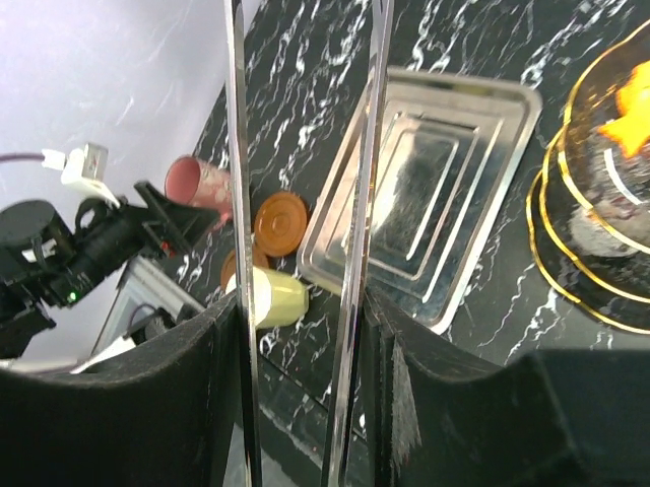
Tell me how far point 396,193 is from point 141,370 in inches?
21.08

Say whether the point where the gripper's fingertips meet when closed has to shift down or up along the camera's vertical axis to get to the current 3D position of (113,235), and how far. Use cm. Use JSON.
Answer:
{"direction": "up", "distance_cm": 2.9}

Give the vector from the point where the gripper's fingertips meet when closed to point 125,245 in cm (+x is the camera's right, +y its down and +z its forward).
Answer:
(-21.6, -1.9, 29.6)

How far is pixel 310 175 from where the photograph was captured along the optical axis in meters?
0.664

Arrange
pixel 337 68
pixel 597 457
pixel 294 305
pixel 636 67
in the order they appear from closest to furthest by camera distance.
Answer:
pixel 597 457 → pixel 636 67 → pixel 294 305 → pixel 337 68

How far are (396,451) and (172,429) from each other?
0.146 feet

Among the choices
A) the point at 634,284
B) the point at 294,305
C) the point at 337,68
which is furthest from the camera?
the point at 337,68

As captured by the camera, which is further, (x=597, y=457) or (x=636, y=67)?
(x=636, y=67)

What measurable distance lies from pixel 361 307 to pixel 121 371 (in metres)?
0.085

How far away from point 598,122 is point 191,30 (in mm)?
733

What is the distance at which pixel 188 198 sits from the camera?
69.6 centimetres

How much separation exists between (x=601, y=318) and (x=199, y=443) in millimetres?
467

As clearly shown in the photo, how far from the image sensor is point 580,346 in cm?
43.5

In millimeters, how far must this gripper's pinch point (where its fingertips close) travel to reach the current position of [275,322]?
417

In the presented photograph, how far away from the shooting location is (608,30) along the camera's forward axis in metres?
0.472

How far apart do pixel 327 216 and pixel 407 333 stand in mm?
543

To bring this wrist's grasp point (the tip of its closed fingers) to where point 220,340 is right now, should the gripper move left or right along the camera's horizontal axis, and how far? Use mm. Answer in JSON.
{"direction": "left", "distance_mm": 18}

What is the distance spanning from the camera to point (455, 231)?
52.5 centimetres

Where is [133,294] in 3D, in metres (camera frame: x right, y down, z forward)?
(-0.416, 0.103, 0.859)

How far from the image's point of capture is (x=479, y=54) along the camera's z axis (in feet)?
1.798

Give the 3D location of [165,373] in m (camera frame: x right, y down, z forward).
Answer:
(-0.027, 0.021, 0.067)

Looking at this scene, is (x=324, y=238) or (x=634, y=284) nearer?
(x=634, y=284)

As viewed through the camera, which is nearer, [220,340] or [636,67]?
[220,340]

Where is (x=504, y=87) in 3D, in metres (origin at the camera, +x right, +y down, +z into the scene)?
(0.231, -0.207, 0.513)

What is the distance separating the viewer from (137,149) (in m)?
0.774

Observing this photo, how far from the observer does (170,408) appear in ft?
0.216

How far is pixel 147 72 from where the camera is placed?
2.382 ft
